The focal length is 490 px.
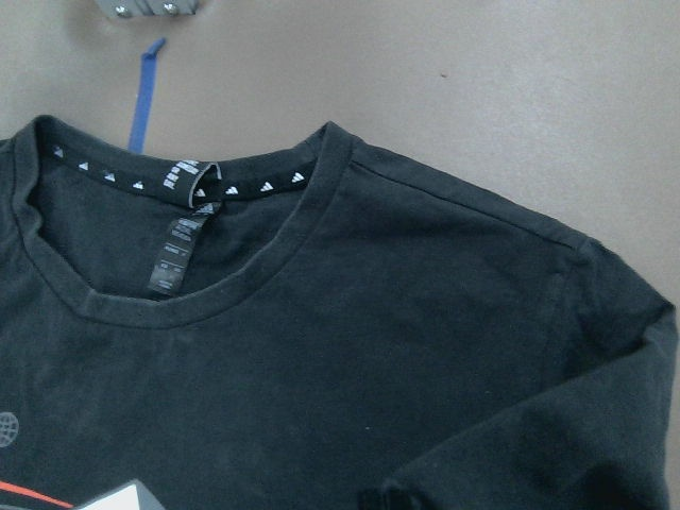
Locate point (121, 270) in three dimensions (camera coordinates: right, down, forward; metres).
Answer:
(-0.124, 0.010, 0.277)

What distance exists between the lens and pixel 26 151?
0.301m

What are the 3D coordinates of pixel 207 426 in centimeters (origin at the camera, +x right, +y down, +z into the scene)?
(-6.7, 8.7, 24.7)

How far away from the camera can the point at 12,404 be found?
0.855 feet

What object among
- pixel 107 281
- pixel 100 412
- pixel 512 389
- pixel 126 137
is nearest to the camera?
pixel 512 389

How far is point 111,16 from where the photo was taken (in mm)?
321

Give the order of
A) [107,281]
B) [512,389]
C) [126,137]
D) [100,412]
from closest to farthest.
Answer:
1. [512,389]
2. [100,412]
3. [107,281]
4. [126,137]

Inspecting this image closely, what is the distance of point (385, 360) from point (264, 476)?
8.1 centimetres

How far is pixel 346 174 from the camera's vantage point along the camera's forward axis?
0.881 feet

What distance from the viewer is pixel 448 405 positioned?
0.768 feet

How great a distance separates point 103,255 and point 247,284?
0.089 metres

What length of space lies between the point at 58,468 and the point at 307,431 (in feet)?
0.422

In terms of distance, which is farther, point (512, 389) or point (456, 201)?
point (456, 201)

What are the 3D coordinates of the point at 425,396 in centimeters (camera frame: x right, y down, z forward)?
(4.1, 6.9, 23.7)

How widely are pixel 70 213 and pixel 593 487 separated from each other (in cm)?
30.4

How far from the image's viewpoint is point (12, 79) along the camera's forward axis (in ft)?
1.066

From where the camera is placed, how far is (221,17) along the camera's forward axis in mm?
316

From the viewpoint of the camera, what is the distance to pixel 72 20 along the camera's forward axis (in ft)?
1.086

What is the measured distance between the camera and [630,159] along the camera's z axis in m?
0.259

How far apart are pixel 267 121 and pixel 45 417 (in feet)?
0.661

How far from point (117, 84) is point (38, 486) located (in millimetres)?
235

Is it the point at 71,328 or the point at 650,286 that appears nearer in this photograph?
the point at 650,286
